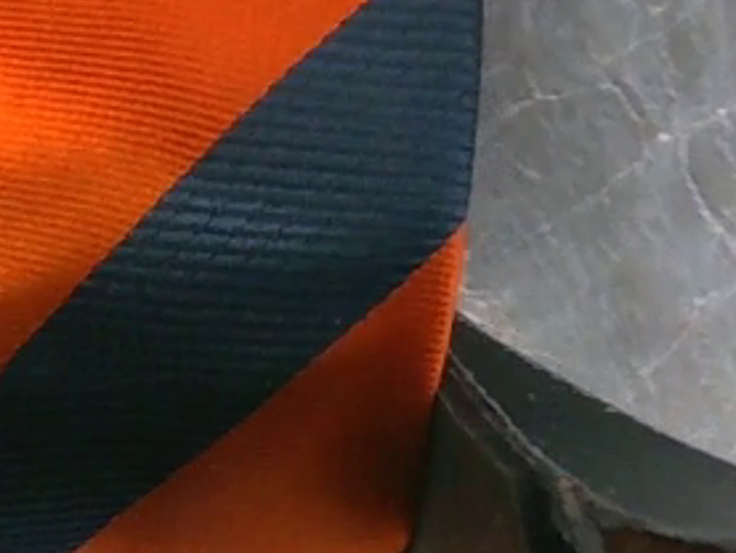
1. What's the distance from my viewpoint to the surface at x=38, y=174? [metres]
0.093 meters
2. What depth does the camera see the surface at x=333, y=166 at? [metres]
0.096 meters
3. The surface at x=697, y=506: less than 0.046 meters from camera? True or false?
False
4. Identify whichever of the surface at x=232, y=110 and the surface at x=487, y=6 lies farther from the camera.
The surface at x=487, y=6
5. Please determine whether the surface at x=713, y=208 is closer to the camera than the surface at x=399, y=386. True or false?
False
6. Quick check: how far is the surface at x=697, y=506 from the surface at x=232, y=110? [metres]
0.046 meters
